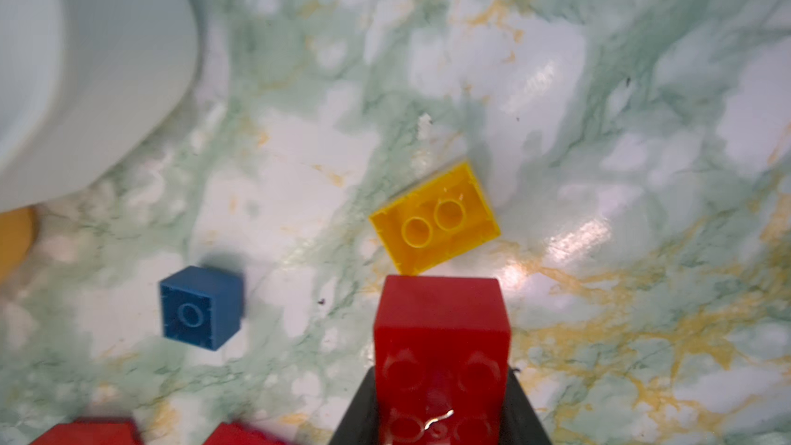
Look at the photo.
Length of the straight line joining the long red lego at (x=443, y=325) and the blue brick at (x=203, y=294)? 5.7 inches
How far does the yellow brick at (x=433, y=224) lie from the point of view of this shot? 5.2 inches
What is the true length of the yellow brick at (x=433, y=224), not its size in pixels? 1.8 inches
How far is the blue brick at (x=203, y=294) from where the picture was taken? 6.1 inches
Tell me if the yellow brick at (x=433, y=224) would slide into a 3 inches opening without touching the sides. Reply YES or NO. YES
